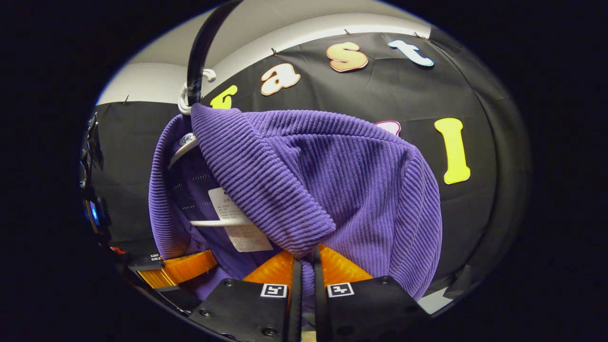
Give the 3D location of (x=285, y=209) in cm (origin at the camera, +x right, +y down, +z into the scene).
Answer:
(-1.2, 2.4, 8.9)

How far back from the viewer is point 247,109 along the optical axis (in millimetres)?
713

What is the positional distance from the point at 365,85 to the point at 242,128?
2.140 ft

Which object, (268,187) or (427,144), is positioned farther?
(427,144)

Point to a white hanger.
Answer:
[187, 145]

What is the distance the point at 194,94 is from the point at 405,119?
615 mm

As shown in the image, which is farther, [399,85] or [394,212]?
[399,85]

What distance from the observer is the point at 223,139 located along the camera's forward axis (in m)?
0.079

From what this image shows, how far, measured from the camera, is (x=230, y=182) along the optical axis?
0.083 metres

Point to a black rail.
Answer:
(202, 42)

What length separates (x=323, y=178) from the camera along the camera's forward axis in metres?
0.110

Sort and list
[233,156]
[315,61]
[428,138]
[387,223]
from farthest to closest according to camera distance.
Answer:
1. [315,61]
2. [428,138]
3. [387,223]
4. [233,156]

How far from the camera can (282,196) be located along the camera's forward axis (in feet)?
0.286

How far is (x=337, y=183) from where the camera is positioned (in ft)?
0.362

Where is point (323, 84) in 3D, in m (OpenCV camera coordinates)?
(0.083, -0.461, 0.568)

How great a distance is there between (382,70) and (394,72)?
56 mm

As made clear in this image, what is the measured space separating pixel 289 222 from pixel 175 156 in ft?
0.452

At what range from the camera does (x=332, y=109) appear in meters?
0.557

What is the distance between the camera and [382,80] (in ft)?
1.557

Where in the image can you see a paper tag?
(248, 239)

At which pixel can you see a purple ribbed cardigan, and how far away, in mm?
(342, 180), 109 mm
